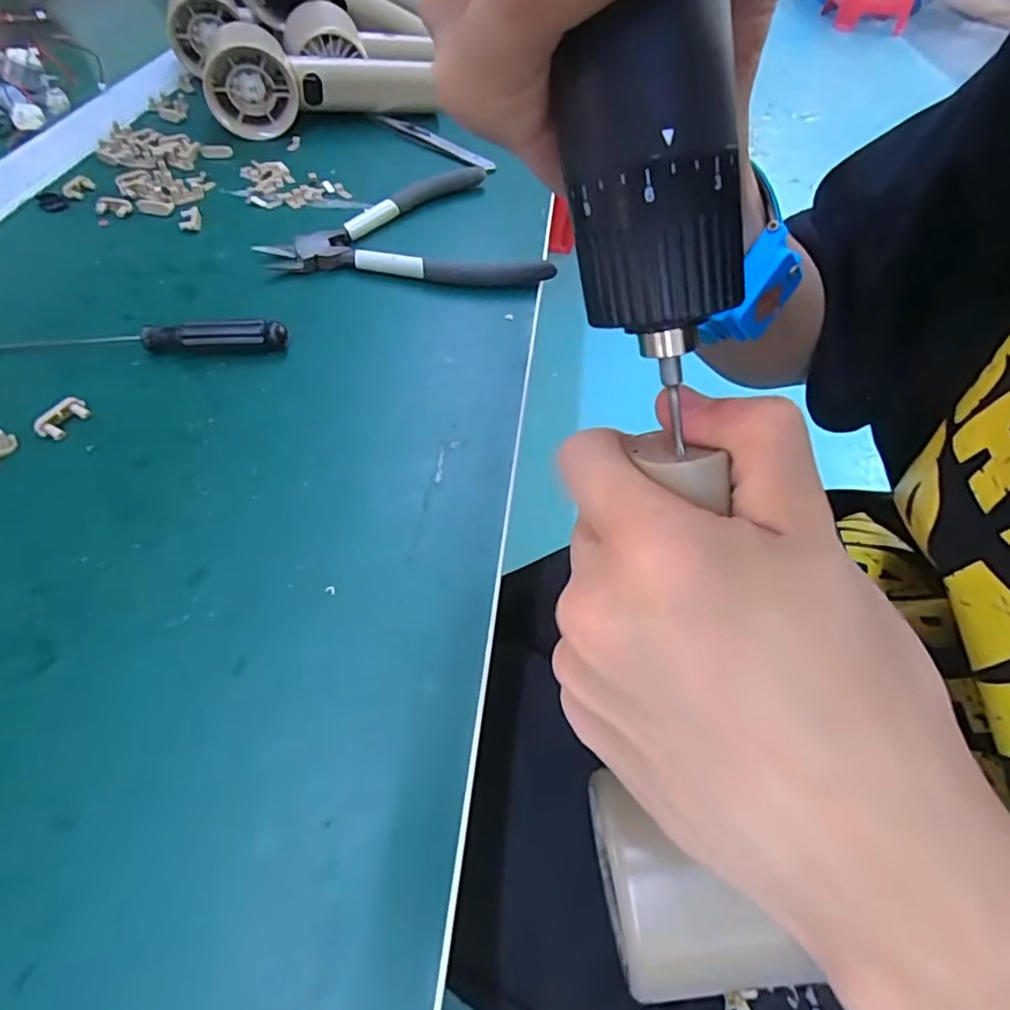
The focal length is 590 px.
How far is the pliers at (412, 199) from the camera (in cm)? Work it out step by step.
Edge pixels: (255, 248), (555, 272)
Real span parallel to the image plane ~ 17.6 cm
Span in pixels = sqrt((555 - 255)**2 + (272 - 248)**2) = 301 px
Distance from the camera = focal length * real span / span in pixels = 590 * 17.6 / 301 = 34.5 cm
